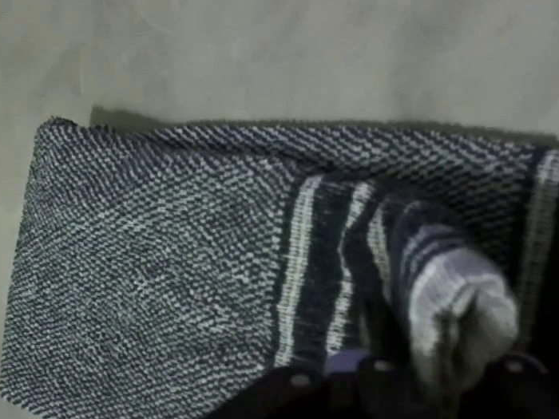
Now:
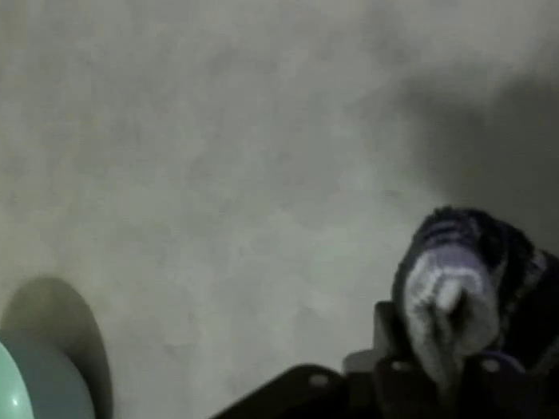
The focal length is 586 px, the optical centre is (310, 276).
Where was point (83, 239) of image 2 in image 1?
out of view
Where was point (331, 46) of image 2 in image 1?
[7, 70]
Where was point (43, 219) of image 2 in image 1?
out of view
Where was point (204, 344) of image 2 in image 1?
out of view
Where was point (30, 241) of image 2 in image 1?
out of view
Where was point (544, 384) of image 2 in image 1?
on the gripper
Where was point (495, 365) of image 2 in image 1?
on the gripper
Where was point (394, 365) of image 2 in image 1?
on the gripper
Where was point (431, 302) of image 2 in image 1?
moved
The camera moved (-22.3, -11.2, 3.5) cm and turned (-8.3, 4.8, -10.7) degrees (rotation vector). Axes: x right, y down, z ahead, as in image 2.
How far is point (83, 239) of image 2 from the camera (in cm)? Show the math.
Same point in image 1: out of view, so can't triangulate
Depth by eye ≈ 45.5 cm
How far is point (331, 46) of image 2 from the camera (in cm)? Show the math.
Same point in image 1: (7, 70)
Lens distortion: small
With the camera's turn undone = (7, 70) rotated by (8.3, -4.8, 10.7) degrees = (-25, -110)
Parallax in x = -25 - 331 = -356 px
Pixels from centre = -25 - 310 = -335 px
Depth = (focal length * move right - pixels from centre * move ahead) / parallax = (586 * (-22.3) - (-335) * 3.5) / (-356) = (-13067.8 - (-1172.5)) / (-356) = -11895.3 / (-356) = 33.4 cm
